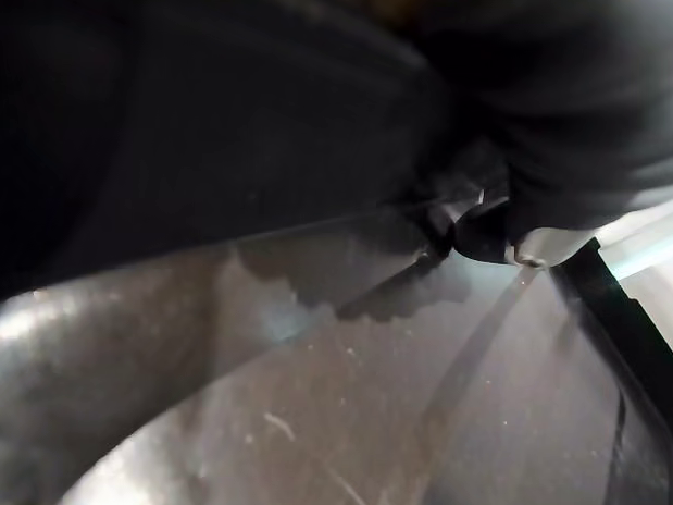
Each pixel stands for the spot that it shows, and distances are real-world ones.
The estimated distance from pixel (19, 376) to pixel (630, 71) is 20 centimetres.
The distance between the lens and pixel (83, 177) is 11 centimetres.
The straight-line distance between pixel (83, 177) and pixel (27, 390) is 7 centimetres.
